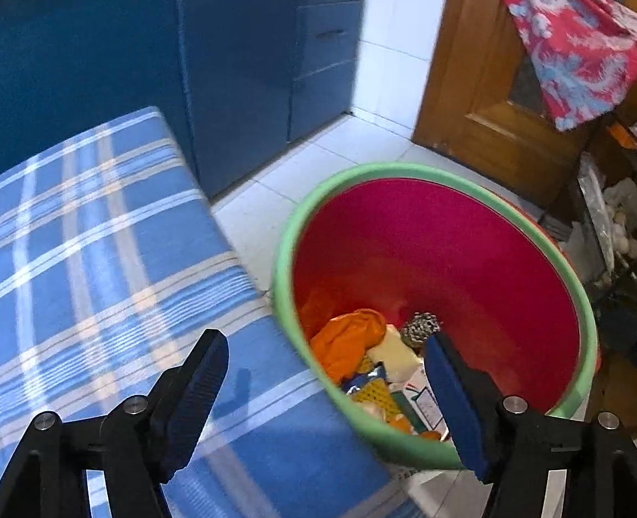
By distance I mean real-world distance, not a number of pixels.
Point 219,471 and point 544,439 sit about 12.8 cm from each other.
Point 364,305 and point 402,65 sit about 105.3 cm from each other.
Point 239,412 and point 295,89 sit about 103.5 cm from each other.
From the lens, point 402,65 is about 109.1 cm away.
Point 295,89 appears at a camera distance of 98.6 cm.
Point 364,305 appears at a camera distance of 41.4 cm.
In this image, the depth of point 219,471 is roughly 12.6 cm.
